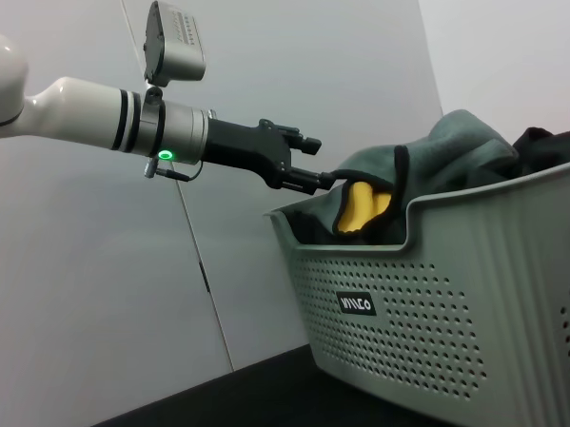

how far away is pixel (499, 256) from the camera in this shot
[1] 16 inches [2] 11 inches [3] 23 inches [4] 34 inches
1
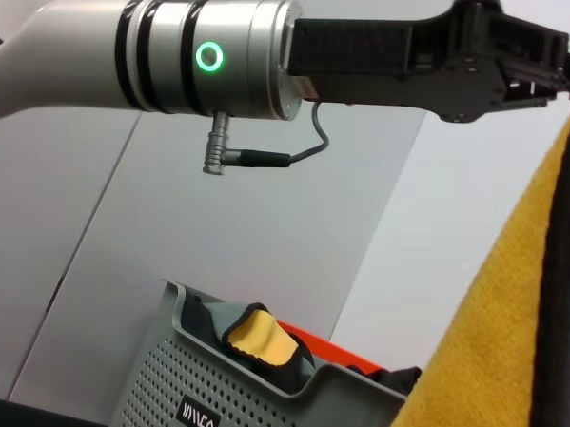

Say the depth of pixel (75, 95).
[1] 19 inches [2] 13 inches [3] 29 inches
2
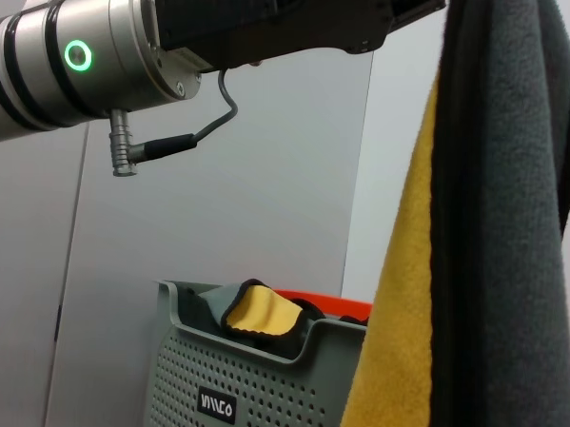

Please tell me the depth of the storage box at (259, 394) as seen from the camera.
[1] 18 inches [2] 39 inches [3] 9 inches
1
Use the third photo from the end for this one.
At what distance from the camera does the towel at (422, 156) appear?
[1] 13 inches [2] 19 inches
2
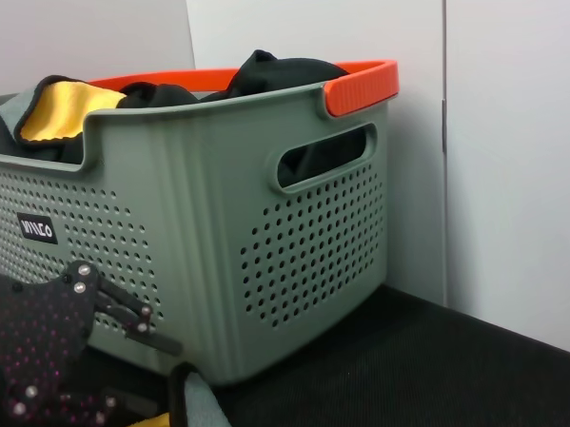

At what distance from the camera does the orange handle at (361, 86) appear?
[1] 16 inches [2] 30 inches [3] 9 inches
1
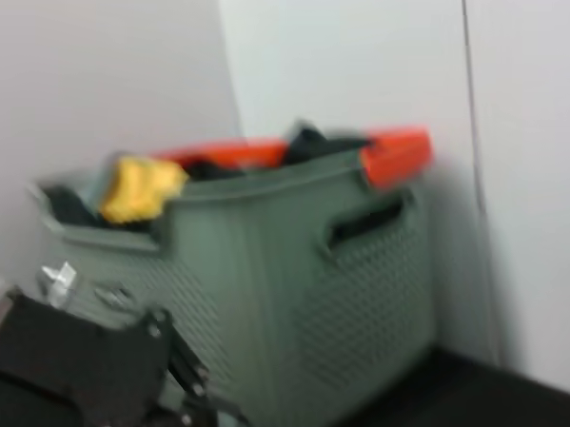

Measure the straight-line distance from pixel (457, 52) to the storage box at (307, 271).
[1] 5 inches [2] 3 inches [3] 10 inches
3
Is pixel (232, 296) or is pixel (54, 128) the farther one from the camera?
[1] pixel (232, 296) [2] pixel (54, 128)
2
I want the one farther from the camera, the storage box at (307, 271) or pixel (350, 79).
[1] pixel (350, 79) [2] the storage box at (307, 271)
1
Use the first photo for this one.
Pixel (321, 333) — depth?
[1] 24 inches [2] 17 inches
1
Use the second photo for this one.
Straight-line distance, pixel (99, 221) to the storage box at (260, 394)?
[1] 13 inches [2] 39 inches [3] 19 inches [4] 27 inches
1
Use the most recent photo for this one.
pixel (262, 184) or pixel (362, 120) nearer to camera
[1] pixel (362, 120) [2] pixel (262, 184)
2
